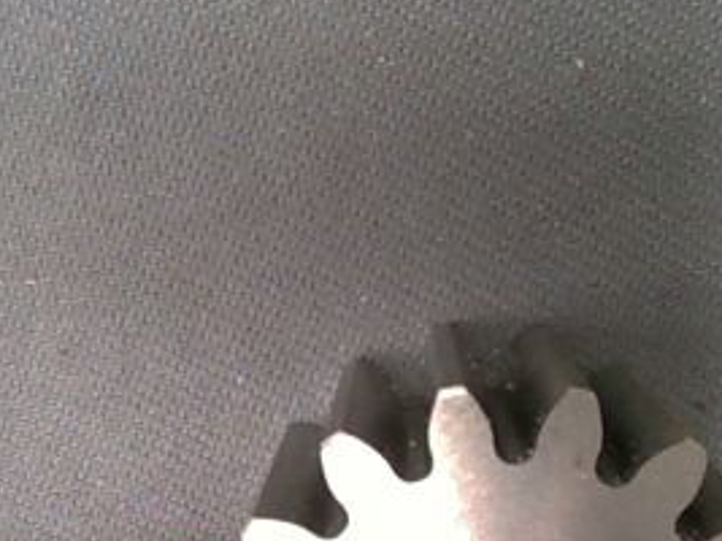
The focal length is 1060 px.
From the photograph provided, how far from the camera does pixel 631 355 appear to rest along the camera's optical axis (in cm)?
9.7

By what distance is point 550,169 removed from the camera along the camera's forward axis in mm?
95

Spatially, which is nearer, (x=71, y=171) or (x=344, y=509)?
(x=344, y=509)

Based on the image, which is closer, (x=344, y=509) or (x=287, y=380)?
(x=344, y=509)

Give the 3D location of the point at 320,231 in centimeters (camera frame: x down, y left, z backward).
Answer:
(-0.3, 0.4, -9.7)

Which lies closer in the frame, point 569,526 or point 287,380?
point 569,526

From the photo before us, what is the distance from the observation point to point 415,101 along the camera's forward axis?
95mm

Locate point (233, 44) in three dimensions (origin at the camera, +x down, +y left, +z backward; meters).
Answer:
(-0.020, 0.011, -0.095)

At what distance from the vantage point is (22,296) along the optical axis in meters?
0.098

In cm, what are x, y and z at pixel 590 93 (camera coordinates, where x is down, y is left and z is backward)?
(-1.6, -2.0, -9.5)

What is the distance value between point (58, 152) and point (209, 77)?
1.5 centimetres

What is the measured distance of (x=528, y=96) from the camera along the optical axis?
0.311ft

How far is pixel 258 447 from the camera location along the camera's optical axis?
3.94 inches

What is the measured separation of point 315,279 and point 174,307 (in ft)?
0.043

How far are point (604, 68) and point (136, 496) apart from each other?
59mm

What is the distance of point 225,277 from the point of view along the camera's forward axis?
9.8cm

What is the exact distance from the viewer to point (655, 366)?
9.7 cm

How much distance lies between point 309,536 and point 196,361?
0.030m

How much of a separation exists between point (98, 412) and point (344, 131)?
0.035 metres

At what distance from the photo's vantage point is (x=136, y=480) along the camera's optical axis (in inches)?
3.96

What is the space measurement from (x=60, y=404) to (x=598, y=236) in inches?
2.06
